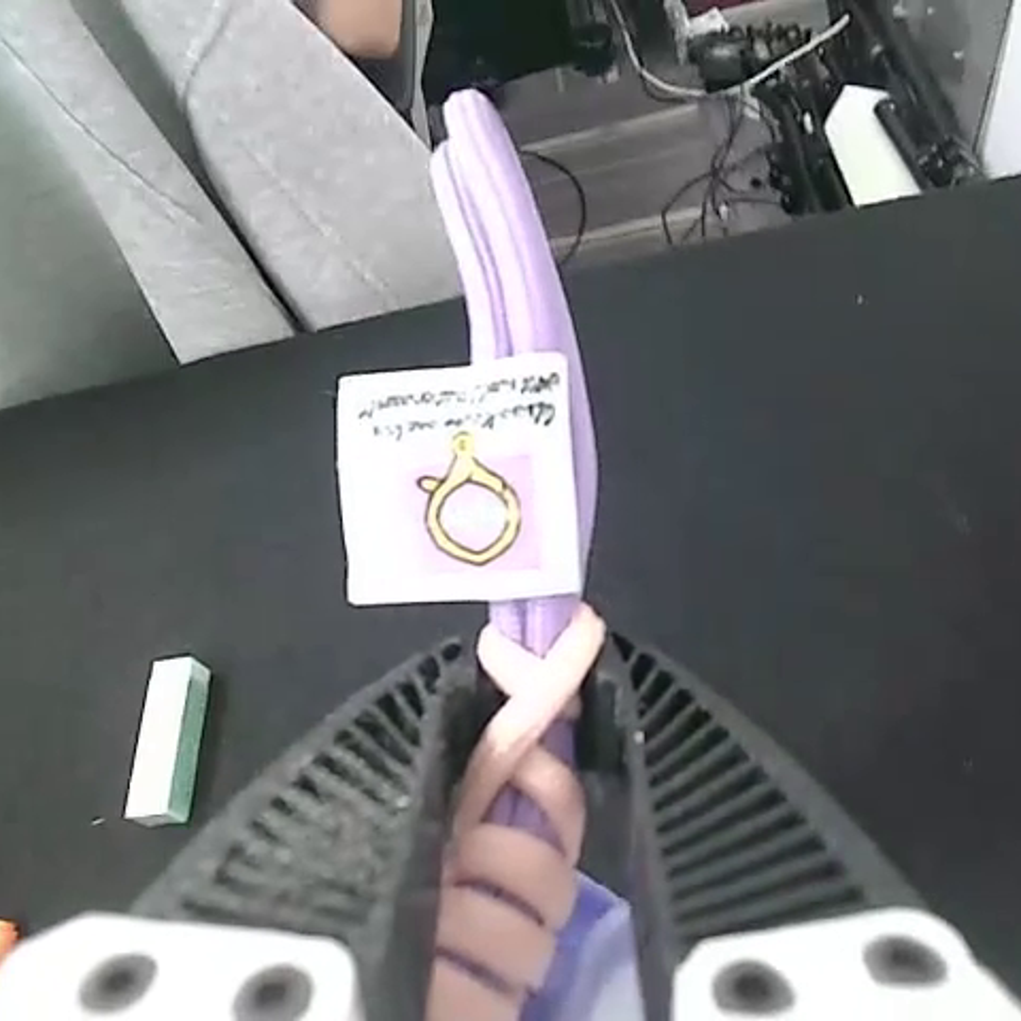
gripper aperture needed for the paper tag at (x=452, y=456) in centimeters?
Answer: 3.0
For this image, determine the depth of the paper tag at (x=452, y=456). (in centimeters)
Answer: 12.3
